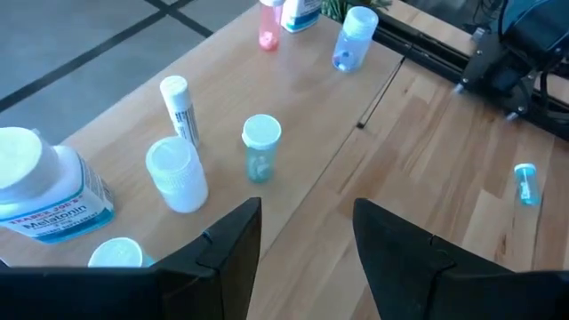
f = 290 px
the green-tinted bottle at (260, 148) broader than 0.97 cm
Yep.
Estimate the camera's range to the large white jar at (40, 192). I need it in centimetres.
~16 cm.
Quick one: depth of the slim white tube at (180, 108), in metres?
~0.21 m.
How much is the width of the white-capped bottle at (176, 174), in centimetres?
~3 cm.
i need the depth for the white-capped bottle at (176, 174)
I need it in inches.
~7 in.
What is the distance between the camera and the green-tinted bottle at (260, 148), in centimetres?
~20 cm.
